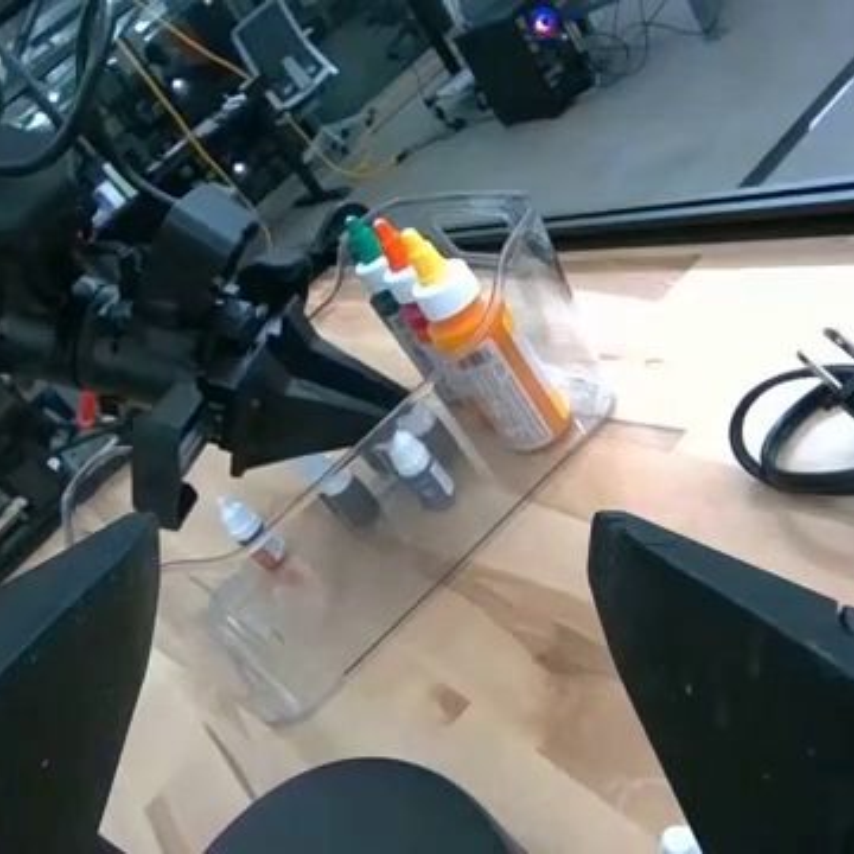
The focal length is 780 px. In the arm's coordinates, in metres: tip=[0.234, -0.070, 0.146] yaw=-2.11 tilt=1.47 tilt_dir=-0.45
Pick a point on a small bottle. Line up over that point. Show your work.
Small bottle: pixel (413, 463)
Where the gripper would land: below the picture
Gap right in the picture ≈ -0.051 m
Gap up in the picture ≈ 0.227 m
Picture right, in the arm's axes = (cos(yaw), sin(yaw)) = (cos(-2.11), sin(-2.11)) = (-0.513, -0.858)
Picture up, in the arm's axes = (-sin(yaw), cos(yaw)) = (0.858, -0.513)
Move = gap right × picture right + gap up × picture up = -0.051 × (-0.513, -0.858) + 0.227 × (0.858, -0.513) = (0.221, -0.073) m
New position = tip + move = (0.234, -0.070) + (0.221, -0.073) = (0.455, -0.143) m
Length of the move = √(0.221² + (-0.073)²) = 0.233 m
Lined up already (within 0.02 m)? 0.233 ≥ 0.02, so no
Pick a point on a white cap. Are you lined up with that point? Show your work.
White cap: pixel (231, 513)
Where the gripper would land: below the picture
Gap right in the picture ≈ -0.159 m
Gap up in the picture ≈ 0.266 m
Picture right, in the arm's axes = (cos(yaw), sin(yaw)) = (cos(-2.11), sin(-2.11)) = (-0.513, -0.858)
Picture up, in the arm's axes = (-sin(yaw), cos(yaw)) = (0.858, -0.513)
Move = gap right × picture right + gap up × picture up = -0.159 × (-0.513, -0.858) + 0.266 × (0.858, -0.513) = (0.310, 0.000) m
New position = tip + move = (0.234, -0.070) + (0.310, 0.000) = (0.544, -0.070) m
Length of the move = √(0.310² + 0.000²) = 0.310 m
Lined up (within 0.02 m)? 0.310 ≥ 0.02, so no
